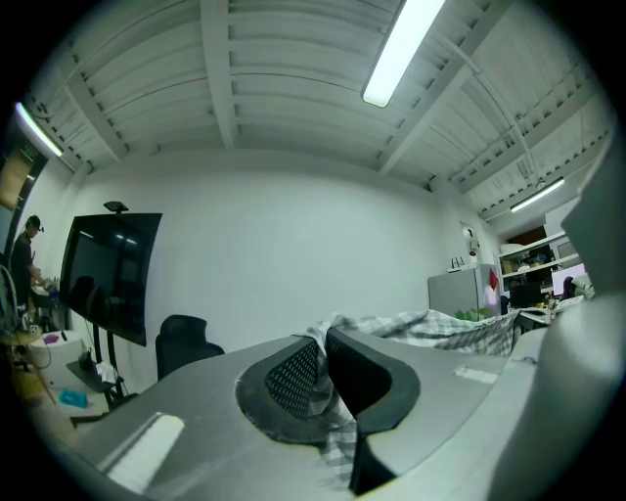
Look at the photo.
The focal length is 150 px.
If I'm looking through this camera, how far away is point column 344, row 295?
1047 mm

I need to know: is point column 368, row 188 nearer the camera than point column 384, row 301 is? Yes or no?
no

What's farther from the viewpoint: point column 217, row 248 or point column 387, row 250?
point column 387, row 250

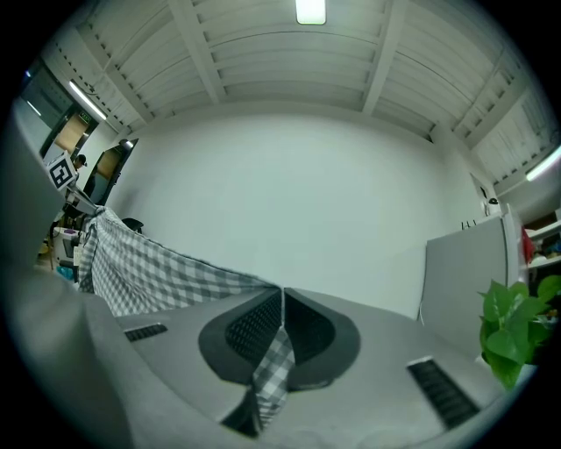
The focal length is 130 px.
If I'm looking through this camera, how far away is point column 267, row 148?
875 mm

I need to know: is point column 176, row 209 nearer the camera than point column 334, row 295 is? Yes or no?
no

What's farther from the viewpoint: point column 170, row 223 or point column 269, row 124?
point column 269, row 124

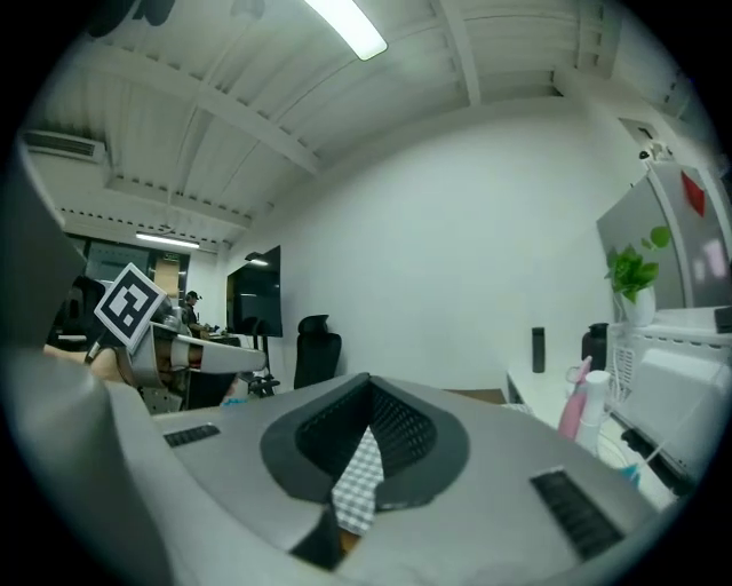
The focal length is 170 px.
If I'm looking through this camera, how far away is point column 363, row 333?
1217 mm

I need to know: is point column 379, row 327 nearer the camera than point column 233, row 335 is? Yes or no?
yes

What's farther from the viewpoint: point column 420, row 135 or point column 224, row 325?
point column 224, row 325

